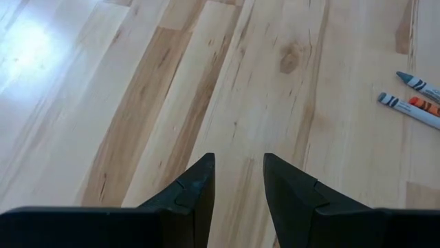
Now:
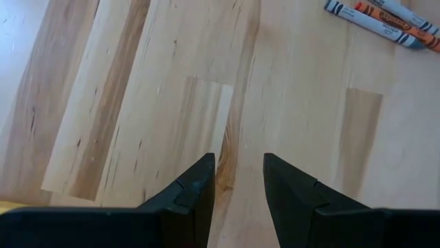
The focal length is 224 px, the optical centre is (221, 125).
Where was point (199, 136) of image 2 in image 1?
[254, 218]
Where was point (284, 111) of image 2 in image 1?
hidden
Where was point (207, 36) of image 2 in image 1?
[267, 120]
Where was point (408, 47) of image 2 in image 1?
out of view
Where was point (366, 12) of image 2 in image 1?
[422, 107]
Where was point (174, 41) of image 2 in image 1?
[236, 123]
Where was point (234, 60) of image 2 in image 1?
[291, 145]
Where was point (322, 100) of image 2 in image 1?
[380, 192]
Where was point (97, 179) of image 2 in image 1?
out of view
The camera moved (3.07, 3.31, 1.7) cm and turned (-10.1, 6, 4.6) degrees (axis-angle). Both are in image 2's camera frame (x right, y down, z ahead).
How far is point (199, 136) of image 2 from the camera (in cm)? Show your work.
In image 1: (254, 218)
Lens distortion: small
Corrected for the turn = (254, 218) rotated by (10.1, -6, -4.6) degrees = (235, 172)
Shift in x = 235 − 199 = 36 px
Pixels from centre = 235 − 221 = 14 px
Depth = (focal length × move right − pixels from centre × move ahead) ÷ shift = (224 × 3.07 − 14 × 1.7) ÷ 36 = (687.68 − 23.8) ÷ 36 = 663.88 ÷ 36 = 18.4 cm
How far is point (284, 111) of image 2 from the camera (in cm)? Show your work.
In image 1: hidden, so can't triangulate
Estimated depth ≈ 18.5 cm
